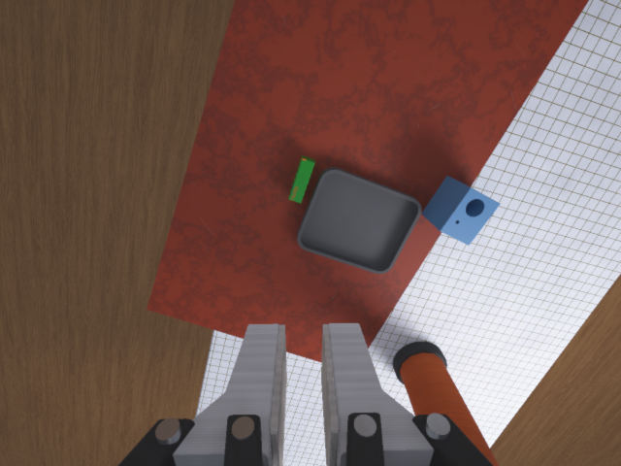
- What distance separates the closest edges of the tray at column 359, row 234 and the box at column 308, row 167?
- around 1.3 cm
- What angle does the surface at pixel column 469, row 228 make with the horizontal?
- around 0°
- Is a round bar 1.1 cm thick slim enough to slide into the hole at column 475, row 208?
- yes
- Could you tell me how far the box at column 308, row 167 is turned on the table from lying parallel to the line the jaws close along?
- around 71°
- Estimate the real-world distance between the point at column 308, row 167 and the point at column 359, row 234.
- around 12.8 cm
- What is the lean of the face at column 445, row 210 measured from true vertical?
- around 0°
